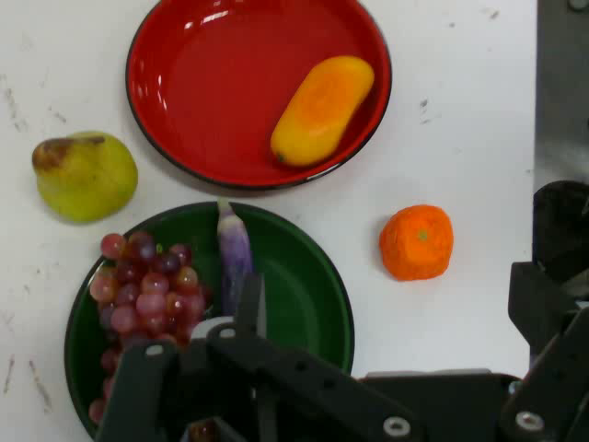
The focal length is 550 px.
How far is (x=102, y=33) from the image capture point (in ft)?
1.84

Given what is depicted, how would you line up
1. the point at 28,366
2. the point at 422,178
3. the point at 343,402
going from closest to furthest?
the point at 343,402 < the point at 28,366 < the point at 422,178

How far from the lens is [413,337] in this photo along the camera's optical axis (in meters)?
0.46

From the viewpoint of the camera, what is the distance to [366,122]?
20.13 inches

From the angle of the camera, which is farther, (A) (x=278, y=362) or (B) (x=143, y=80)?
(B) (x=143, y=80)

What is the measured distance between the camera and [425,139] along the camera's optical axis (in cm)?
52.8

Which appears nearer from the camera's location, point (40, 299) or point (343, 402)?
point (343, 402)

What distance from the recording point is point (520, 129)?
0.54 meters

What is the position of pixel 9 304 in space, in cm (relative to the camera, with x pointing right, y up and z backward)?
(-23.5, -6.9, -46.3)

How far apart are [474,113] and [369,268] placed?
0.620 feet

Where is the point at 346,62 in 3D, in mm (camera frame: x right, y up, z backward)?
(46, 142, -501)

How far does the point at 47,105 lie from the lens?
1.738ft

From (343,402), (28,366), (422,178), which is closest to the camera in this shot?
(343,402)

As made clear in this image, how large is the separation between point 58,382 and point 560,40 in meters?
1.22

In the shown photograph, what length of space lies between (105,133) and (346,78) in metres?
0.21

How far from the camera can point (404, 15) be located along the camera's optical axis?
578 millimetres

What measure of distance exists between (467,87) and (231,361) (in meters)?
0.49

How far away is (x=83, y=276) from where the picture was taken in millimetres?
473

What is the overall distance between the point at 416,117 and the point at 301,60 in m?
0.13

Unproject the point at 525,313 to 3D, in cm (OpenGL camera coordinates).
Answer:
(7.0, -2.8, -17.0)

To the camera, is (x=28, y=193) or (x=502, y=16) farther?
(x=502, y=16)

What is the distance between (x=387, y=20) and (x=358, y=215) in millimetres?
218

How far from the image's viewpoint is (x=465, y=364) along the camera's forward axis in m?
0.46
